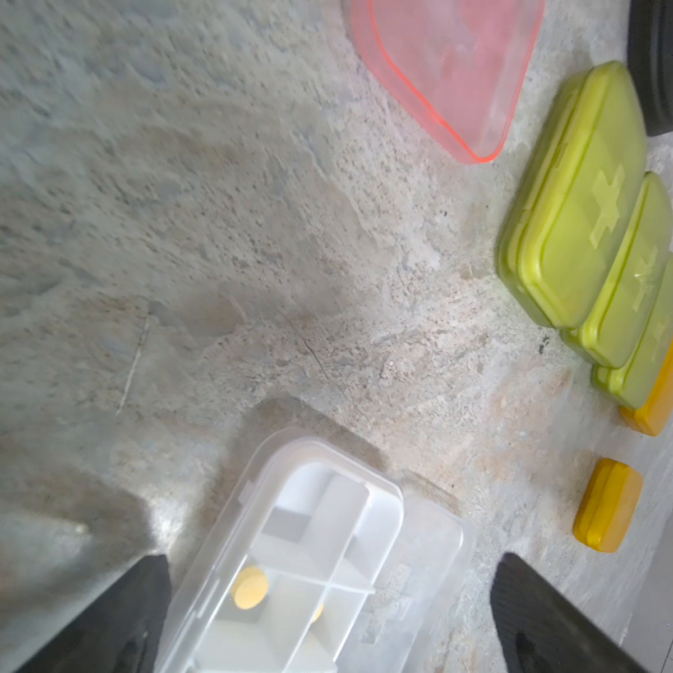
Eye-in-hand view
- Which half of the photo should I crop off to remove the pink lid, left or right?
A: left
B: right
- B
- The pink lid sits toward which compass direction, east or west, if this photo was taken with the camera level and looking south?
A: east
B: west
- B
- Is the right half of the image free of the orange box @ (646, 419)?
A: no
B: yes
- A
